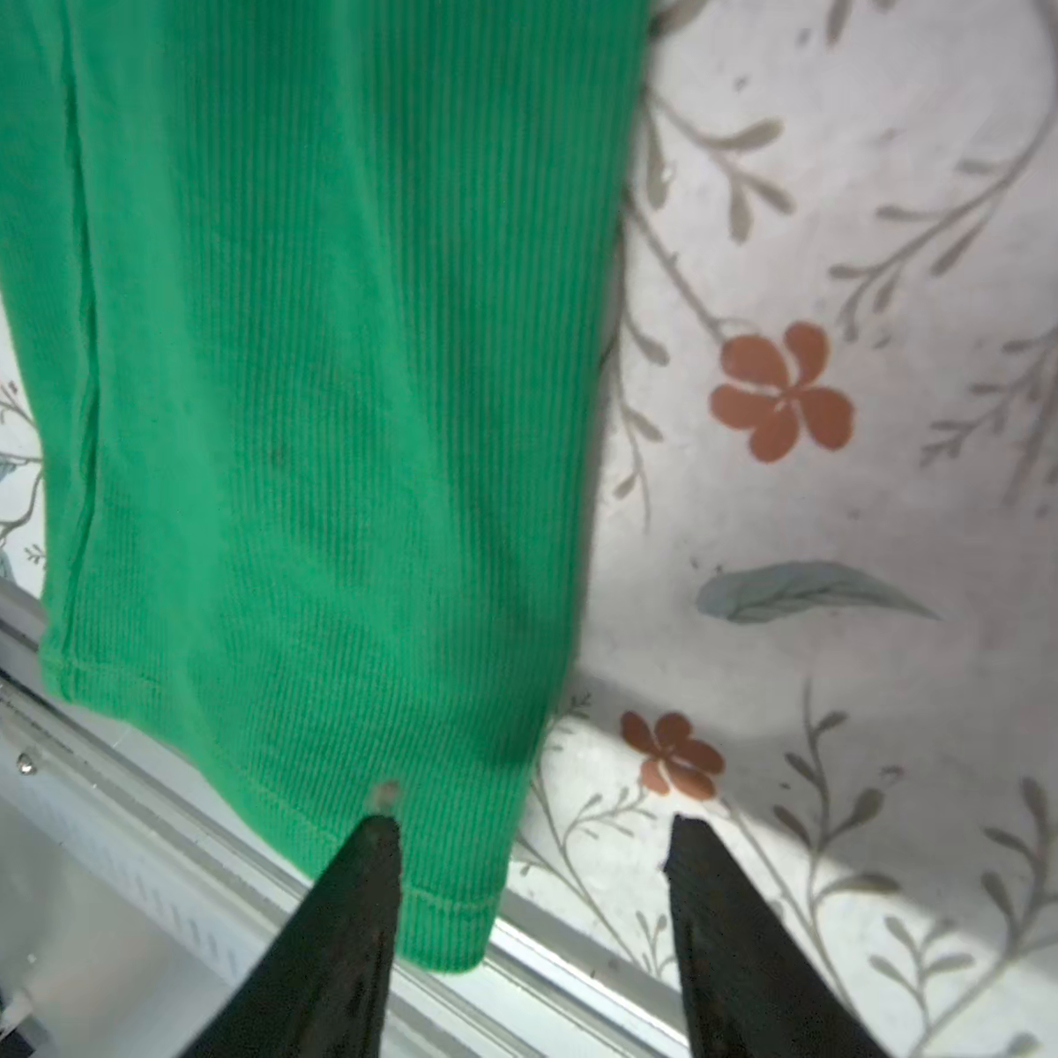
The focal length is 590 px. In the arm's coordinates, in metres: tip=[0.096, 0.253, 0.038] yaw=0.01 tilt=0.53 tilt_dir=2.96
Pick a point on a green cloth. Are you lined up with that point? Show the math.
Green cloth: at (296, 200)
Where the gripper would land: (595, 747)
Offset right in the picture ≈ -0.052 m
Offset up in the picture ≈ 0.091 m
Picture right, in the arm's axes = (cos(yaw), sin(yaw)) = (cos(0.01), sin(0.01)) = (1.000, 0.010)
Picture up, in the arm's axes = (-sin(yaw), cos(yaw)) = (-0.010, 1.000)
Move = offset right * picture right + offset up * picture up = -0.052 * (1.000, 0.010) + 0.091 * (-0.010, 1.000) = (-0.053, 0.090) m
Goal = tip + move = (0.096, 0.253) + (-0.053, 0.090) = (0.043, 0.343) m
Length of the move = sqrt((-0.053)^2 + 0.090^2) = 0.104 m
Lined up (within 0.02 m)? 0.104 >= 0.02, so no
